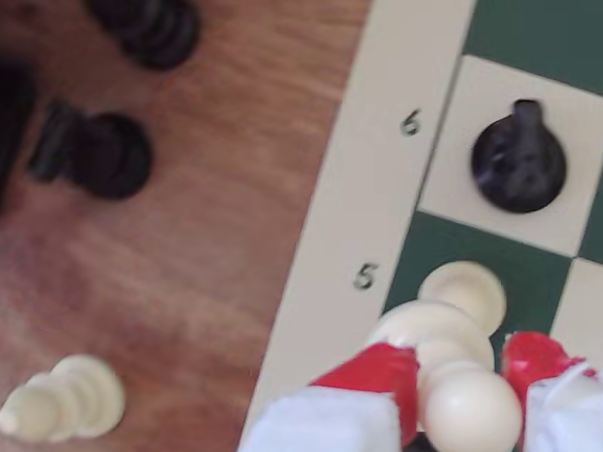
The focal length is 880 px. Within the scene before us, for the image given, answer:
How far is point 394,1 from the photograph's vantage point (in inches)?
7.74

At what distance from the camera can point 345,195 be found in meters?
0.198

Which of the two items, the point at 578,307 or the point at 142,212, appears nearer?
the point at 578,307

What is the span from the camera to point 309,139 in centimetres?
20.0

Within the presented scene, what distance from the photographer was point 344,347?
0.645 feet

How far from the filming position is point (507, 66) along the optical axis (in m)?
0.192

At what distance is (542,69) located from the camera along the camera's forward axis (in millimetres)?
190

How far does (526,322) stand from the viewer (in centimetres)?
18.9

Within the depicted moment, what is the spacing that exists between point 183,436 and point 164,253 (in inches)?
1.76

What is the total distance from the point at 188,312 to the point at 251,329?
1.6 centimetres

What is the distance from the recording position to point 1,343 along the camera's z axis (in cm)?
21.5

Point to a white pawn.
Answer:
(465, 287)

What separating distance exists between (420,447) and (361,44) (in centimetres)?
9.2

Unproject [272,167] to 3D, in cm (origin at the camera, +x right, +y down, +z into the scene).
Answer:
(-0.7, -1.3, 20.2)

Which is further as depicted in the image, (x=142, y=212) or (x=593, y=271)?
(x=142, y=212)

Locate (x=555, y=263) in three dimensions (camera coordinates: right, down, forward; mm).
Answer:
(56, 9, 189)

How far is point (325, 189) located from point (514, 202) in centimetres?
4.3
